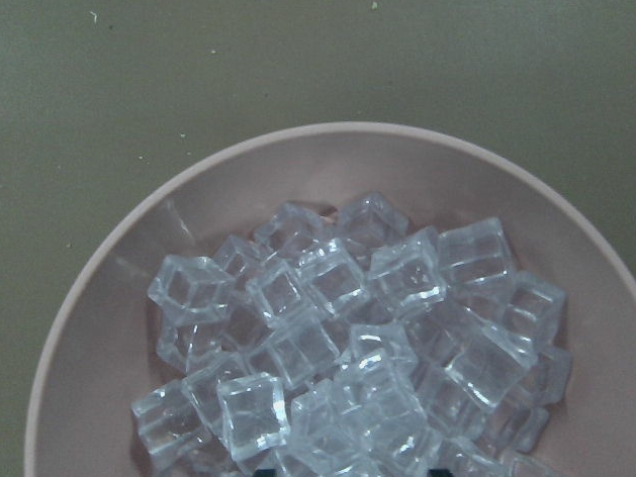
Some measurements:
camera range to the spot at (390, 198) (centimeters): 19.5
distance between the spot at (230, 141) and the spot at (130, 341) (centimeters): 11.8
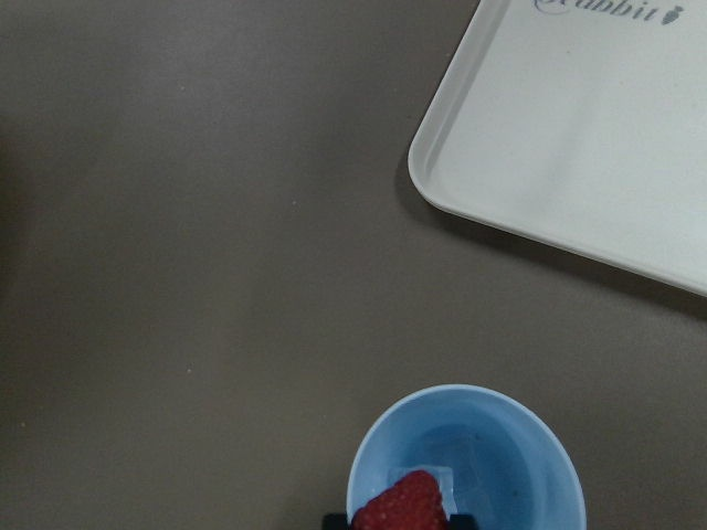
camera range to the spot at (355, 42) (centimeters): 35.2
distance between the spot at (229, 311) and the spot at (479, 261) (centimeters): 14.6
